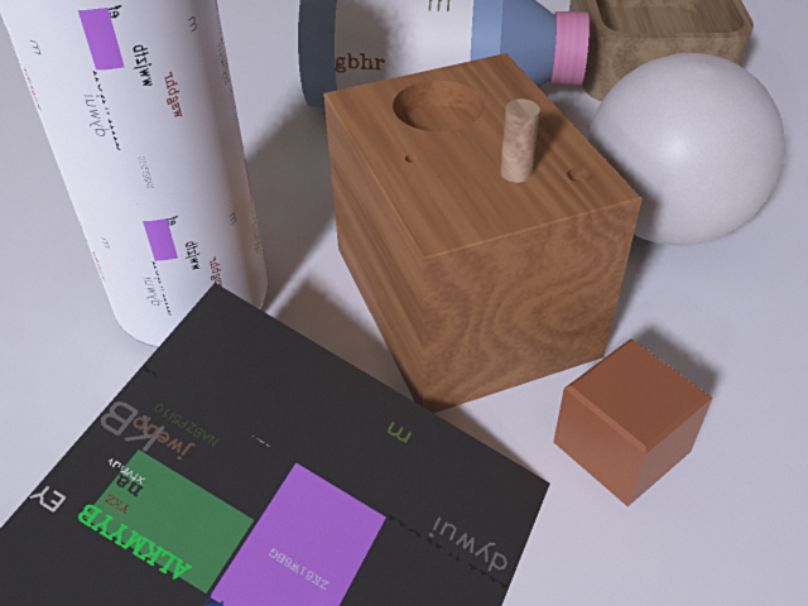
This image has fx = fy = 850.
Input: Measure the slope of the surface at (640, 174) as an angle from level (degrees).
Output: 77 degrees
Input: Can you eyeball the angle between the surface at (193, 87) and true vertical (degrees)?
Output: 0 degrees
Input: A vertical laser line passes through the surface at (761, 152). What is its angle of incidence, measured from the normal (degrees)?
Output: 63 degrees
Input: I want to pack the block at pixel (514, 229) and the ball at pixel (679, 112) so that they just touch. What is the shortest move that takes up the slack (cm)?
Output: 2.2 cm
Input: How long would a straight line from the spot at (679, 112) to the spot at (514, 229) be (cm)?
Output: 8.6 cm
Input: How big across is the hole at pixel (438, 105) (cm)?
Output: 2.8 cm
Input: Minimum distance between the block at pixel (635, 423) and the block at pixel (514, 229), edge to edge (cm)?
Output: 1.5 cm
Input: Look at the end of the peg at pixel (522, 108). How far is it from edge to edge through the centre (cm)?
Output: 0.9 cm
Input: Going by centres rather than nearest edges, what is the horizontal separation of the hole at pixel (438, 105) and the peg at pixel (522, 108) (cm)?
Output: 4.0 cm
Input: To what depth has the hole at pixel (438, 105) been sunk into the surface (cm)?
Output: 0.9 cm
